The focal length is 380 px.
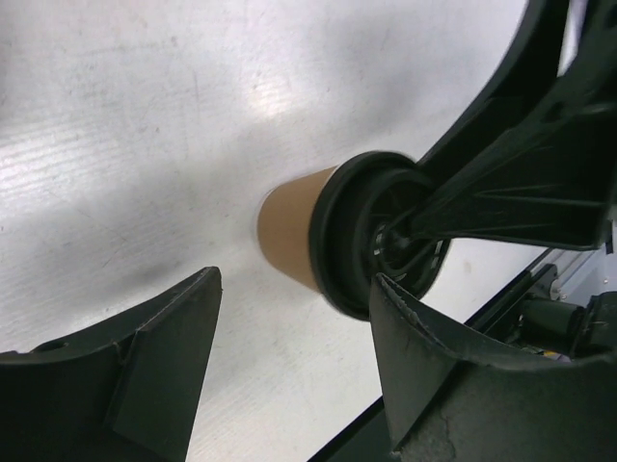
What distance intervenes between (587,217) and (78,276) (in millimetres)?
250

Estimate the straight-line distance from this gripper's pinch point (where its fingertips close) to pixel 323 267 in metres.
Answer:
0.032

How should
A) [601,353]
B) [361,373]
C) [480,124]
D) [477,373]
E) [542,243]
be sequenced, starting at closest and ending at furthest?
1. [477,373]
2. [542,243]
3. [480,124]
4. [361,373]
5. [601,353]

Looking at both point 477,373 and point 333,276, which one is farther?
point 333,276

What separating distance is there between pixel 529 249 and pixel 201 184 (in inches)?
17.27

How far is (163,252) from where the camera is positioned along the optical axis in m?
0.226

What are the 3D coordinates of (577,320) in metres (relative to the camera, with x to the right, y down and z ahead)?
(0.300, 0.094, 0.414)

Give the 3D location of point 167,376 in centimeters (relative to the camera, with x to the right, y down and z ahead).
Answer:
(-3.5, 3.6, 9.6)

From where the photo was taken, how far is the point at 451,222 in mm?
186

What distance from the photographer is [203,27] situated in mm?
230

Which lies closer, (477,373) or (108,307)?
(477,373)

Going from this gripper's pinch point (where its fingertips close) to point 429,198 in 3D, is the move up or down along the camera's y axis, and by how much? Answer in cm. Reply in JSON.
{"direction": "up", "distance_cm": 3.5}

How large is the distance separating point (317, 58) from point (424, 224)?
0.538ft

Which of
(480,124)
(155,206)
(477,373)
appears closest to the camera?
(477,373)

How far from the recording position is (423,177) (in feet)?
0.612

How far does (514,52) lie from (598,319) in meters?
0.336

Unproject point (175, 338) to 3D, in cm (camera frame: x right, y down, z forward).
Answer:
(-3.5, 2.8, 10.1)

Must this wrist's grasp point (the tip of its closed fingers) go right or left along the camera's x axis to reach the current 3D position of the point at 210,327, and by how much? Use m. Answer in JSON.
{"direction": "left", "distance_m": 0.030}

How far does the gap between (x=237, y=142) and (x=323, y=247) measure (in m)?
0.111

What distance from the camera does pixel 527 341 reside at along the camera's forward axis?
451mm

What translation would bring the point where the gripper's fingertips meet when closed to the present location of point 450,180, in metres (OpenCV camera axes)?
(0.074, -0.043, 0.030)

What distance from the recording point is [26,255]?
7.40 inches

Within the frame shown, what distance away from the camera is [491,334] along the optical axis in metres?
0.434

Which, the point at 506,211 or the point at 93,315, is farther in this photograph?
the point at 93,315

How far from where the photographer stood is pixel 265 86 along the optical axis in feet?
0.844

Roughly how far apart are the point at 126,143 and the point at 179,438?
0.540 ft

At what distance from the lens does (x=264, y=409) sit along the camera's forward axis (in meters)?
0.274
